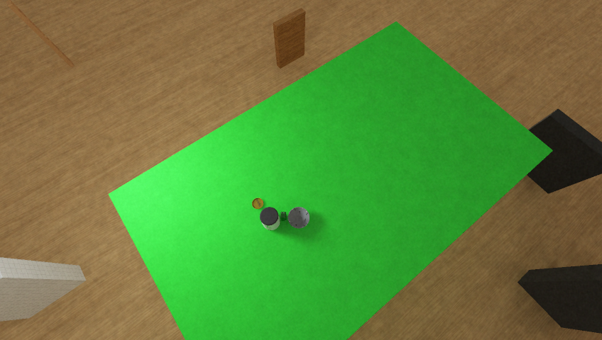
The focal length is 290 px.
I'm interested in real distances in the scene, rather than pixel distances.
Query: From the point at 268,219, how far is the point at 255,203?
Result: 160 millimeters.
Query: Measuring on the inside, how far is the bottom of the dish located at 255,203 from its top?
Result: 6 millimeters.
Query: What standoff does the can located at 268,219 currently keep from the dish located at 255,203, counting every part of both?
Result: 38 millimeters.
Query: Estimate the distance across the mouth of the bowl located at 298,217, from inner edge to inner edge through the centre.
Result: 87 millimeters.
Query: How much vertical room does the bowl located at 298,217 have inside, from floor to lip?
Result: 38 millimeters.
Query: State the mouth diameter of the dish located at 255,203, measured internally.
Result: 47 millimeters.
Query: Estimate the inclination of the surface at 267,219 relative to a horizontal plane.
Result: 1°.
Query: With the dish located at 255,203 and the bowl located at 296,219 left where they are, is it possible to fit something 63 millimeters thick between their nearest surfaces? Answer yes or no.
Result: Yes.
